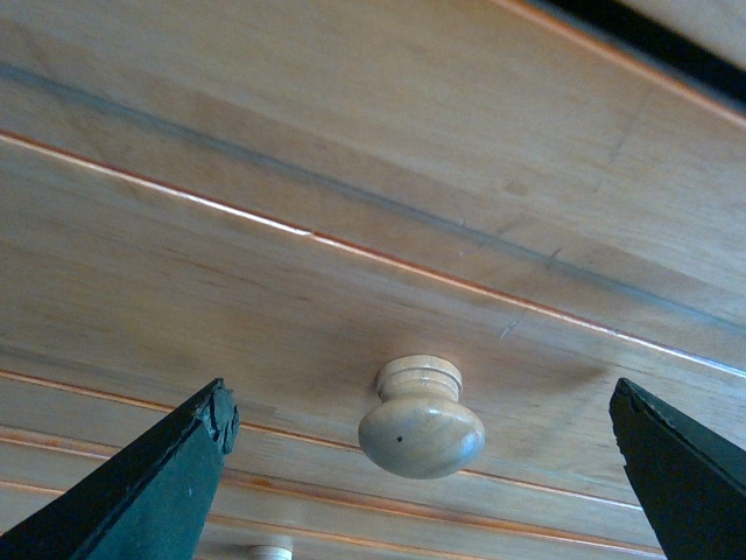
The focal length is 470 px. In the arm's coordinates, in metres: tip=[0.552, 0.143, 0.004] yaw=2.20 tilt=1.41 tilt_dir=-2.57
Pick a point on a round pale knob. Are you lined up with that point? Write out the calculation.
Round pale knob: at (422, 419)
Where the gripper would land if lowered vertically: (410, 389)
Error right in the picture ~ -0.002 m
Error up in the picture ~ -0.012 m
Picture right, in the arm's axes = (cos(yaw), sin(yaw)) = (cos(2.20), sin(2.20)) = (-0.589, 0.808)
Picture up, in the arm's axes = (-sin(yaw), cos(yaw)) = (-0.808, -0.589)
Move = error right * picture right + error up * picture up = -0.002 * (-0.589, 0.808) + (-0.012) * (-0.808, -0.589) = (0.011, 0.005) m
Goal = tip + move = (0.552, 0.143) + (0.011, 0.005) = (0.563, 0.148) m
Length of the move = sqrt(0.011**2 + 0.005**2) = 0.012 m
Lined up (within 0.02 m)? 0.012 < 0.02, so yes
